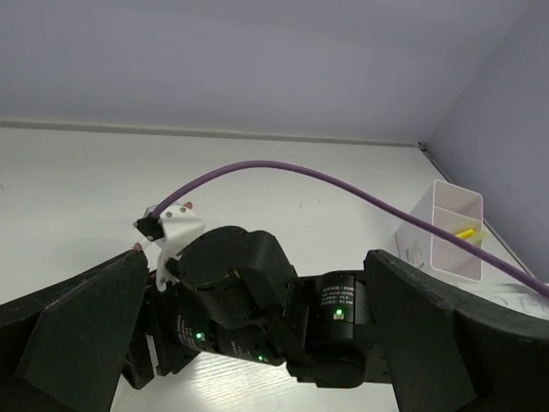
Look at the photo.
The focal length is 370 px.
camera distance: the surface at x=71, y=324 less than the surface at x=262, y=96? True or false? True.
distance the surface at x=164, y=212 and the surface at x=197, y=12 423 millimeters.
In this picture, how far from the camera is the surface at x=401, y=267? 117 millimeters.
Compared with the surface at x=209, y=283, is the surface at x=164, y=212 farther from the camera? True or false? True.
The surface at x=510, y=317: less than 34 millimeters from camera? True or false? False.
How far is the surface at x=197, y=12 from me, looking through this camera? 609 millimeters.
